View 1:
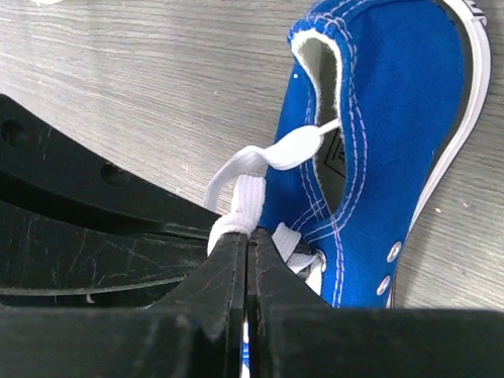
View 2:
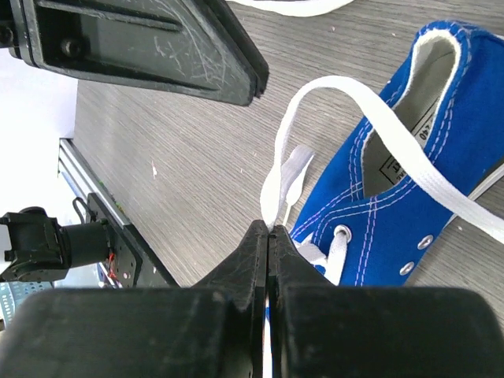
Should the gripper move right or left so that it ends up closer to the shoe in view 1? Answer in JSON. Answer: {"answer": "right"}
